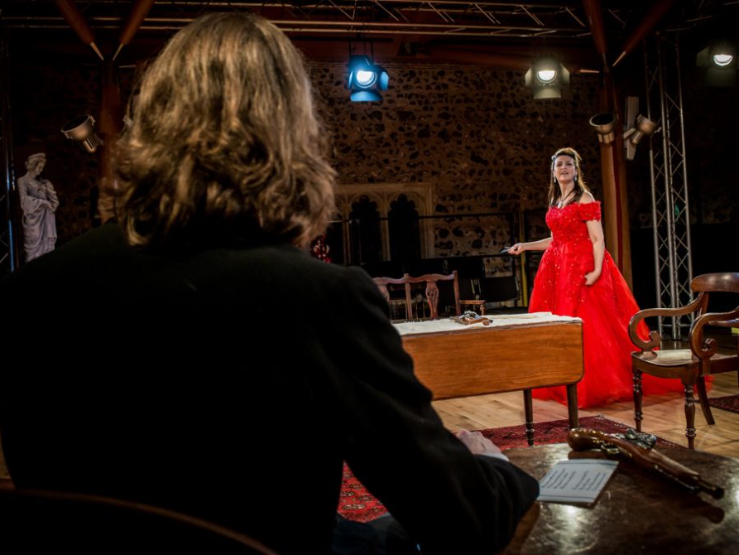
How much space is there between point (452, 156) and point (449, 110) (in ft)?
2.35

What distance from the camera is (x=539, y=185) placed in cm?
1065

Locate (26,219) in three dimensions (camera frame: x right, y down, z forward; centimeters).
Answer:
(-375, -63, 740)

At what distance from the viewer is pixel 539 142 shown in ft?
34.9

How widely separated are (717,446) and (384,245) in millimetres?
7068

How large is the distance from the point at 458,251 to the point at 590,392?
19.3 feet

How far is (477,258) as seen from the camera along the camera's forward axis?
946cm

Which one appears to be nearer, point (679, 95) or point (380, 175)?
point (679, 95)

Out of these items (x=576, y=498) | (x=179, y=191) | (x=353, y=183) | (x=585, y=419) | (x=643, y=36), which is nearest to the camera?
(x=179, y=191)

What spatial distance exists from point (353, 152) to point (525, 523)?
9265 mm

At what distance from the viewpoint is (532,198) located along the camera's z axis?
10.7m

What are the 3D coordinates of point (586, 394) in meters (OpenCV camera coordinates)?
(1.49, 0.80, 4.57)

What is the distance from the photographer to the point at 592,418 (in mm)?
4217

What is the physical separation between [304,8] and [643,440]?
7424mm

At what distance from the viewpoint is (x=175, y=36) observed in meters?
0.93

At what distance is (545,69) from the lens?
7.32m

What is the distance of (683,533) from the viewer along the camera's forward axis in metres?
1.00

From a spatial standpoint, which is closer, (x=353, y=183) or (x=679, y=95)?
(x=679, y=95)

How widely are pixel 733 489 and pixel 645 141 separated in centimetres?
1007

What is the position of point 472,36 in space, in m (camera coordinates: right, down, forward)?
(1.37, -3.20, 8.90)

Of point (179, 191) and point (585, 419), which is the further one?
point (585, 419)

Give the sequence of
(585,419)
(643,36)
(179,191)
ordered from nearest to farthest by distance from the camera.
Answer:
(179,191) → (585,419) → (643,36)

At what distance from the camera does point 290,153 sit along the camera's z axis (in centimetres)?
86
